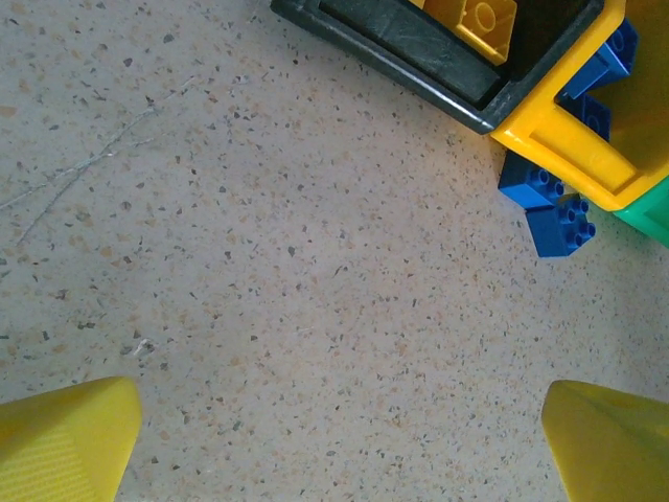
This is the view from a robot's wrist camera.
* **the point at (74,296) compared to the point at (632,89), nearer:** the point at (74,296)
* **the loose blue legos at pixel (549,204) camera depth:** 24.4 cm
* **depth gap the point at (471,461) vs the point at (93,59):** 8.1 cm
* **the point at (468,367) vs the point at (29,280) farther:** the point at (468,367)
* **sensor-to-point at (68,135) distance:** 13.9 cm
